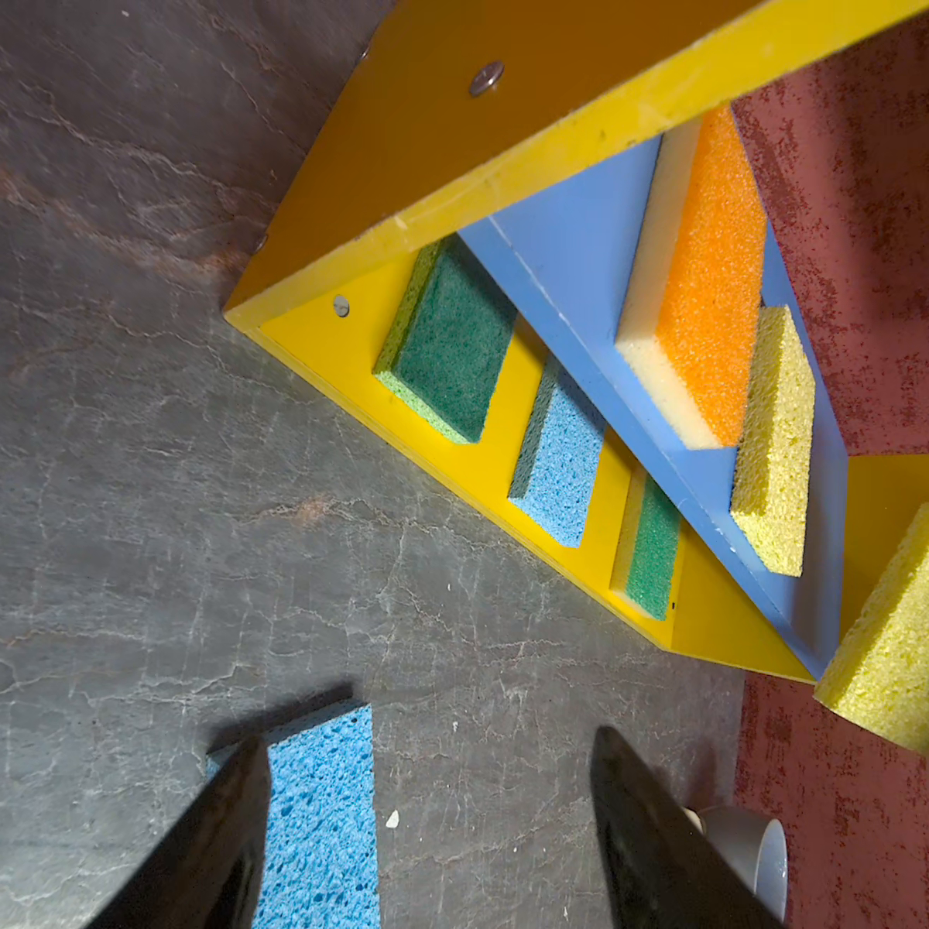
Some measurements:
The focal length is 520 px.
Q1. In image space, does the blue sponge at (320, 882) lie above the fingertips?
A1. No.

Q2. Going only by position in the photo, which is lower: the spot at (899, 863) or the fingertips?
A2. The spot at (899, 863) is lower in the photo.

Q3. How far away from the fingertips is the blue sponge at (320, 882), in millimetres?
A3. Estimated at 204 mm.

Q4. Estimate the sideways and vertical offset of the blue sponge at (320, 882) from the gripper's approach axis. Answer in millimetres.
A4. You'd move 49 mm left and 184 mm down.

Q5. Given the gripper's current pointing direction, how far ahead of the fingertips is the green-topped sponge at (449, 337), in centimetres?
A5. 22.2 cm from the fingertips.

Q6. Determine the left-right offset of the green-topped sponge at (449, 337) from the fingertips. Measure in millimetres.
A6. From here, 13 mm right.

